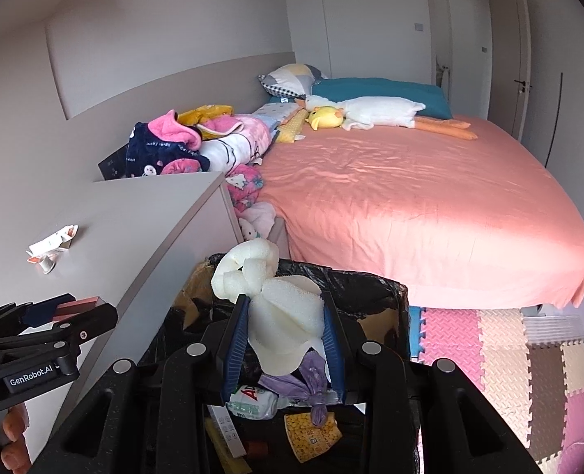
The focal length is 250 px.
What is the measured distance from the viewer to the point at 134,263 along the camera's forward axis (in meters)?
0.29

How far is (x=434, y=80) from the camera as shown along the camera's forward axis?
7.014ft

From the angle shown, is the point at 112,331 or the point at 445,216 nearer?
the point at 112,331

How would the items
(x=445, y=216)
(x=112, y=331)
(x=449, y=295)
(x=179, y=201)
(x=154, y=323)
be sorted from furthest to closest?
(x=449, y=295), (x=445, y=216), (x=179, y=201), (x=154, y=323), (x=112, y=331)

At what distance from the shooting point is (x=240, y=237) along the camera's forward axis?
552 millimetres

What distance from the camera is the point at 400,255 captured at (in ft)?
2.63

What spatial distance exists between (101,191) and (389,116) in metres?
1.46

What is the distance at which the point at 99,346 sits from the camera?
0.672 feet

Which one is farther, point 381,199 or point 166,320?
point 381,199

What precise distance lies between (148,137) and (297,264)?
59.9 centimetres

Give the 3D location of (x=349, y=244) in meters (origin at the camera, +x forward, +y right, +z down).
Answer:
(0.834, 0.194, 0.025)

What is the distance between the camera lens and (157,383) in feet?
0.20

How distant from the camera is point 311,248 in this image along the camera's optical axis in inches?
34.74

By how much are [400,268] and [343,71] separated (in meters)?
2.47

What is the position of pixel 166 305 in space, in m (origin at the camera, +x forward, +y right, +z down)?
(0.331, -0.185, 0.102)

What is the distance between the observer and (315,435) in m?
0.32

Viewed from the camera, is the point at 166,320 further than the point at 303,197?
No

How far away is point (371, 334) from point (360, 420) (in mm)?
158

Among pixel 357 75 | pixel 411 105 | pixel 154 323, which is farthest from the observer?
pixel 357 75

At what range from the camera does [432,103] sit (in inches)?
53.45

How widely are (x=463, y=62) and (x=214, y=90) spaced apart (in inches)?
149.02

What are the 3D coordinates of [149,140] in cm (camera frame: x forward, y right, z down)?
(61.7, -41.6, -28.5)

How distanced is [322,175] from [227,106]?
502 mm
